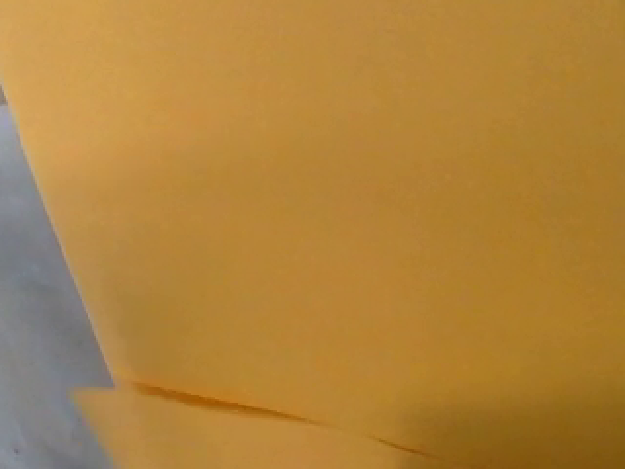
Estimate the camera's range to point <73, 59>. Reply in plain English.
Answer: Point <73, 59> sits about 110 millimeters away.
Estimate the camera's range to point <120, 94>. Reply in plain English.
Answer: Point <120, 94> sits about 104 millimeters away.
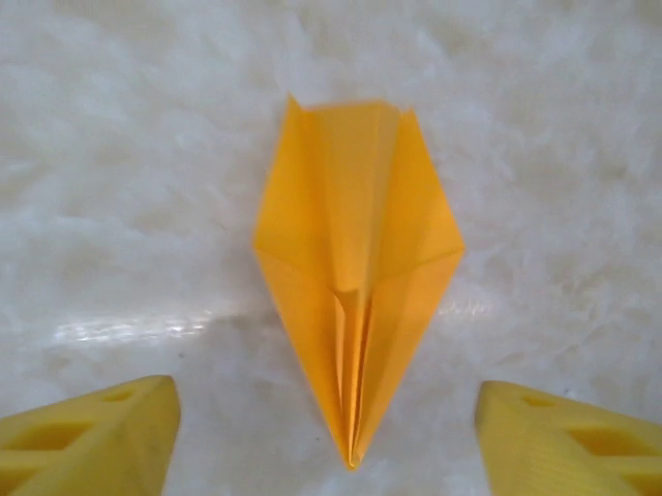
Estimate the camera's range to point <392, 416>. Reply in plain English.
Answer: Point <392, 416> sits about 233 millimeters away.
Estimate the camera's range to point <121, 169>. Reply in plain English.
Answer: Point <121, 169> sits about 227 millimeters away.
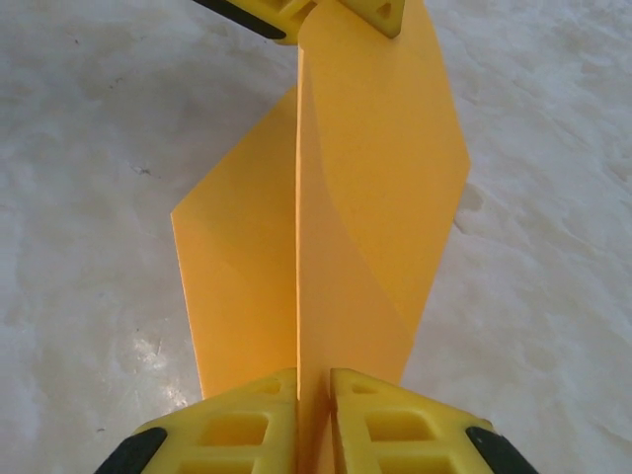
Estimate the camera's range to point <578, 209>. Reply in plain English.
Answer: Point <578, 209> sits about 183 millimeters away.
Estimate the camera's range to point <348, 15>. Reply in plain English.
Answer: Point <348, 15> sits about 118 millimeters away.
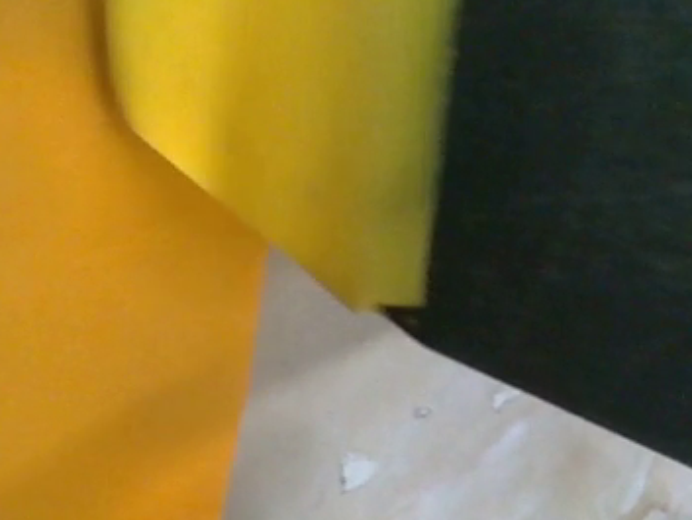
Estimate the camera's range to point <555, 0>. Reply in plain English.
Answer: Point <555, 0> sits about 48 millimeters away.
Estimate the camera's range to point <79, 69>. Reply in plain English.
Answer: Point <79, 69> sits about 74 millimeters away.
